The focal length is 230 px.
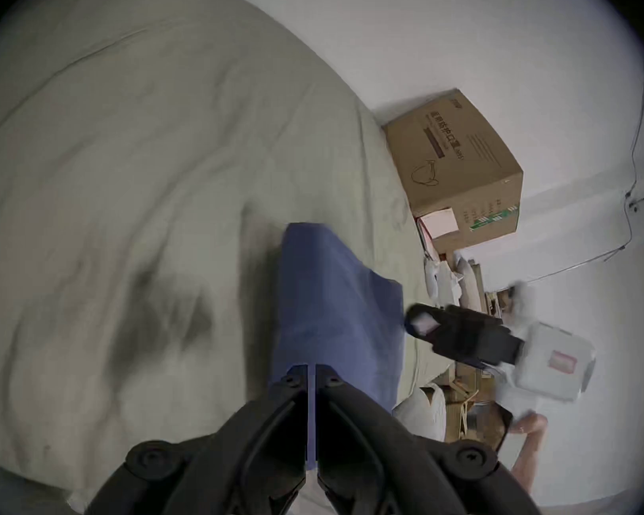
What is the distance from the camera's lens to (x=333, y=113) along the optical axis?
1.582ft

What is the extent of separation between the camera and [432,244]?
3.345 ft

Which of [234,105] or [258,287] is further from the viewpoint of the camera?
[234,105]

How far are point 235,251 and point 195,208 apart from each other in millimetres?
47

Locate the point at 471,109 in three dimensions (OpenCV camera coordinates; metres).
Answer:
(0.695, -0.700, 0.759)

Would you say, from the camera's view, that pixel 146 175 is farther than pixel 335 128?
No

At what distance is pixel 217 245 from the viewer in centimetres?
15.9

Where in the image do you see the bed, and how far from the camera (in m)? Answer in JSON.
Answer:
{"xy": [248, 144], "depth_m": 0.219}

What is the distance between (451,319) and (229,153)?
269mm

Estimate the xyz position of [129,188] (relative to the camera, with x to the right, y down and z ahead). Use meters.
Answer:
(-0.129, -0.050, 0.112)

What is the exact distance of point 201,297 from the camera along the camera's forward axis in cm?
13.7

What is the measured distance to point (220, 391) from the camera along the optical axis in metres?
0.123

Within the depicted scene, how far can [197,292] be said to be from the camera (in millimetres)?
136

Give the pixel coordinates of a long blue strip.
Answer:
[327, 299]

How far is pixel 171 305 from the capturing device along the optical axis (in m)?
0.119

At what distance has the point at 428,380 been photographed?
488 mm

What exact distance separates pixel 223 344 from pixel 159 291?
5.7 centimetres

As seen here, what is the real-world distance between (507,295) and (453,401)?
1928 mm

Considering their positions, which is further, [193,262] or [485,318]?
[485,318]
